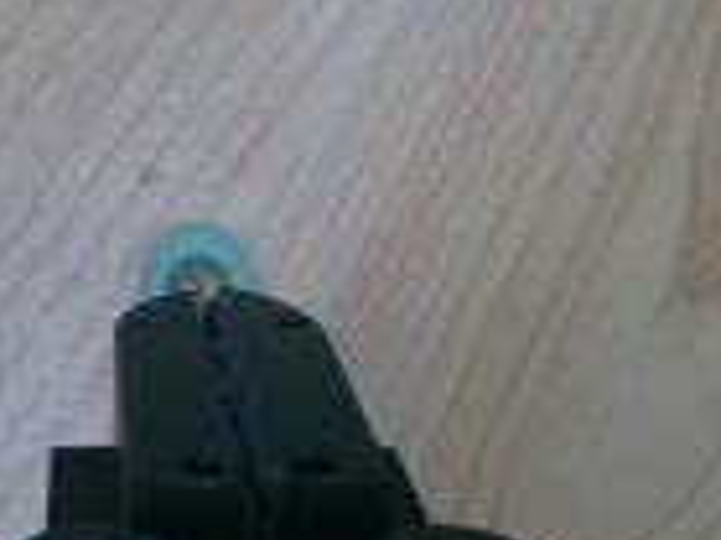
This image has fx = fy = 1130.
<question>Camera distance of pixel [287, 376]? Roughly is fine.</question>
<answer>Close to 9 cm.</answer>
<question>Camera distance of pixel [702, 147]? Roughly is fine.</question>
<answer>Close to 16 cm.</answer>
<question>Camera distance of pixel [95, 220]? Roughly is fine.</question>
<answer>Close to 14 cm.</answer>
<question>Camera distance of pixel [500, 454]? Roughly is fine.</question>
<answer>Close to 14 cm.</answer>
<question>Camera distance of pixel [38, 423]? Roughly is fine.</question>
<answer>Close to 14 cm.</answer>
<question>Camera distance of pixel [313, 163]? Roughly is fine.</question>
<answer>Close to 15 cm.</answer>
